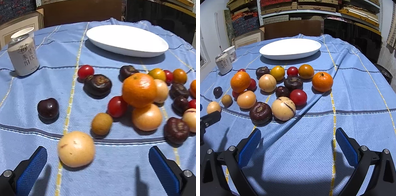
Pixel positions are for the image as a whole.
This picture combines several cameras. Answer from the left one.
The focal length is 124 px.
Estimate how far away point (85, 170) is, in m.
0.136
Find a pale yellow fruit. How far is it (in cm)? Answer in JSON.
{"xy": [76, 149], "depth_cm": 12.2}
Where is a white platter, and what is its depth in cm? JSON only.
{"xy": [127, 41], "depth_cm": 35.9}
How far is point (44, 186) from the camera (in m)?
0.120
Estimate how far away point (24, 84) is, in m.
0.231
